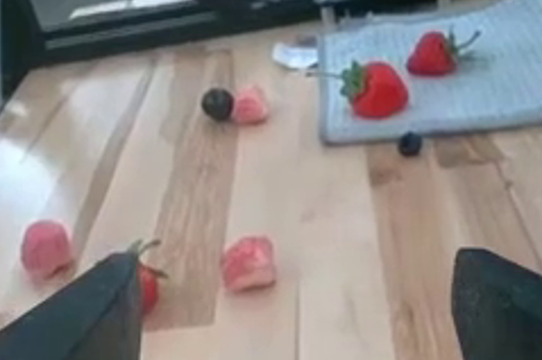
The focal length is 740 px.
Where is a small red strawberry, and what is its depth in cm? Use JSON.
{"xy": [375, 89], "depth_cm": 49.1}
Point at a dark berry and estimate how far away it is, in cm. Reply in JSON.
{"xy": [218, 100], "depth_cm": 55.8}
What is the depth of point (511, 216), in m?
0.398
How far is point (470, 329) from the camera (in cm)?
9.9
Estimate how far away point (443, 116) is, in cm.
48.5
